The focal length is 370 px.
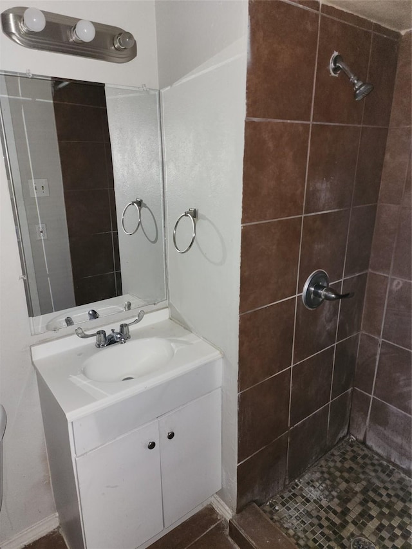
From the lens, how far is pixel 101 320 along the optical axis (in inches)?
60.1

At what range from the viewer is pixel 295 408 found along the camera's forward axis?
1600 millimetres

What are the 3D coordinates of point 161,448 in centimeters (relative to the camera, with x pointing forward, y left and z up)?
(133, 16, -62)

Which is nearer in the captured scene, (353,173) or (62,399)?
(62,399)

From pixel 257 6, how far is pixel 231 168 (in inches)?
17.5

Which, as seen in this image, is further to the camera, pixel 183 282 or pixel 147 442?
pixel 183 282

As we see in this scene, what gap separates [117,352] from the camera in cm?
146

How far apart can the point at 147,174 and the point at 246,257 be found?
598 millimetres

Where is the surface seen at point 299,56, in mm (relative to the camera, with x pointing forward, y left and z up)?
(1175, -293, 682)

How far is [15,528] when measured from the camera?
1476mm

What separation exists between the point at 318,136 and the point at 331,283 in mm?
588

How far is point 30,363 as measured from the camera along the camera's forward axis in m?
1.37

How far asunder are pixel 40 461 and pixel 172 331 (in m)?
0.72

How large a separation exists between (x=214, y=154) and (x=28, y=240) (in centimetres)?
70

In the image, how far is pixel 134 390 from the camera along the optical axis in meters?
1.20

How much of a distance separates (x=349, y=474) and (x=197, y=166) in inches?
60.4

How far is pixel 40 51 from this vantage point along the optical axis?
1.21 meters

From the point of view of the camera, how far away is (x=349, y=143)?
4.67 ft

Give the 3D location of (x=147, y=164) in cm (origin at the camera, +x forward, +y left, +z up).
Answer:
(153, 24, 45)

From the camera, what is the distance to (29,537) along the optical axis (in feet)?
4.94
